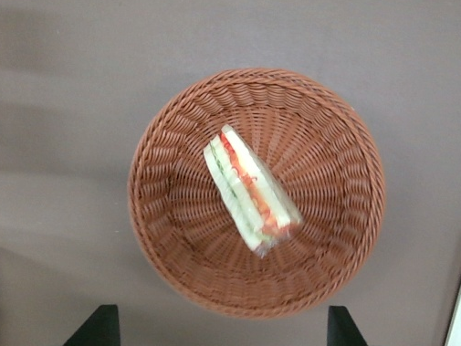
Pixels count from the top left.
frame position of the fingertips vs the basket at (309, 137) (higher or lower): lower
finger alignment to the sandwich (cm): right 2.5, up 0.6
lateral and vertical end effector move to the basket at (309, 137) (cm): right 8.3, up 7.9
